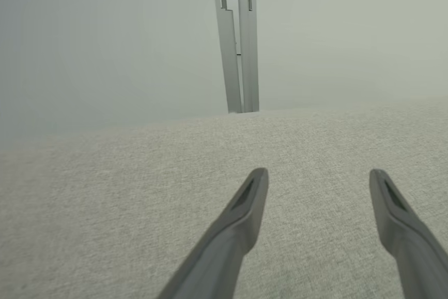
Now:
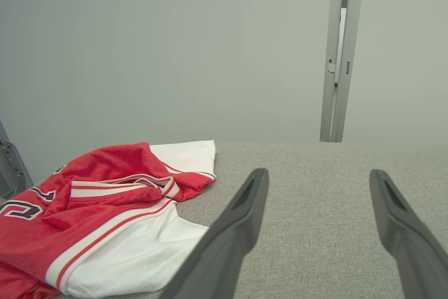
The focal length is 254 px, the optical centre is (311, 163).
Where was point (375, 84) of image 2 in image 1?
[292, 25]
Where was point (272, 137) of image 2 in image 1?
[156, 114]
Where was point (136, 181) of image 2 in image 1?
out of view
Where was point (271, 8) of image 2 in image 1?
out of view
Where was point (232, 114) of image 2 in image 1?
[79, 85]
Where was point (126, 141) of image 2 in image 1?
out of view
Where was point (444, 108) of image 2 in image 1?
[378, 55]
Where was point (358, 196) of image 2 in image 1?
[274, 227]
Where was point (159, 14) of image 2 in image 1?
out of view
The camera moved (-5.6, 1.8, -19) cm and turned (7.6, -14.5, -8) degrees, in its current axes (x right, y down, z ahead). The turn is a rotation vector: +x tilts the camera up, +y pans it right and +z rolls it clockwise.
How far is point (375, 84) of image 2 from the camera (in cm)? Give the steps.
Match in image 1: (292, 25)
Lens distortion: small
With the camera's turn undone = (292, 25) rotated by (-7.6, 14.5, 8) degrees = (372, 67)
Parallax in y = 67 - 84 = -17 px
Pixels from centre = 67 - 163 = -96 px
Depth = (focal length * move down - pixels from centre * move ahead) / parallax = (254 * 1.8 - (-96) * (-19)) / (-17) = (457.2 - 1824) / (-17) = -1366.8 / (-17) = 80.4 cm
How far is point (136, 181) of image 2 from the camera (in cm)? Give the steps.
Match in image 1: out of view, so can't triangulate
Depth by eye ≈ 30.5 cm
